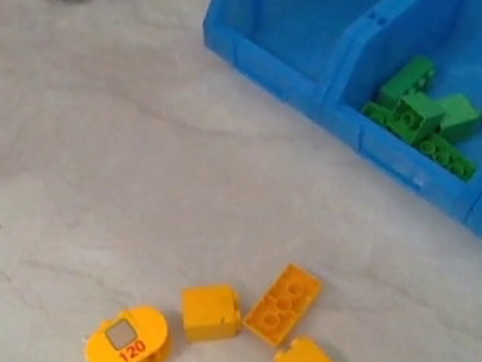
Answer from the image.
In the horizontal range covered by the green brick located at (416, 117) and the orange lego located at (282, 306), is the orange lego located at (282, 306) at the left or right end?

left

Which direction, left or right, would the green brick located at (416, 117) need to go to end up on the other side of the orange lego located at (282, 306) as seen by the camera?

left

